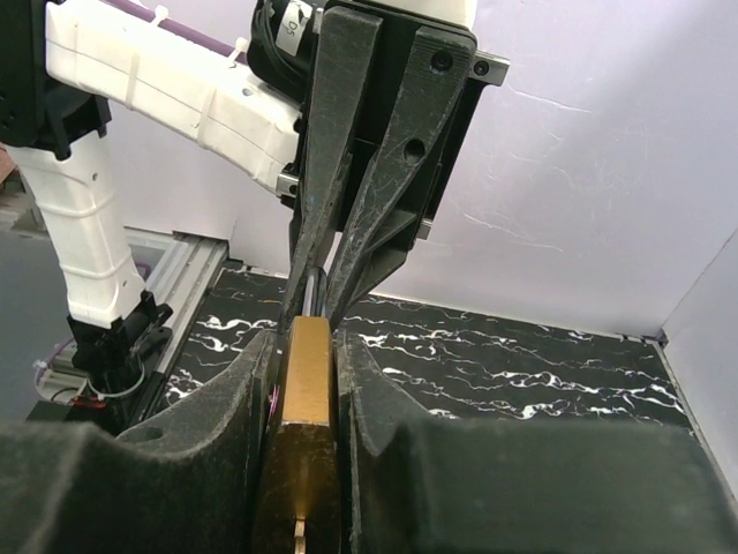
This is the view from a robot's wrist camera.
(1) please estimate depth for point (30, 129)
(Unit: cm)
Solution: around 34.3 cm
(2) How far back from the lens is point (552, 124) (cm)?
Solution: around 65.9 cm
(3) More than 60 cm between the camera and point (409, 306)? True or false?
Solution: true
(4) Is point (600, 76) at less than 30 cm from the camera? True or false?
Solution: false
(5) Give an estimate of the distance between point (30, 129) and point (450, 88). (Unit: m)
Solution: around 0.318 m
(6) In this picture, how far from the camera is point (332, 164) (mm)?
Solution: around 190 mm
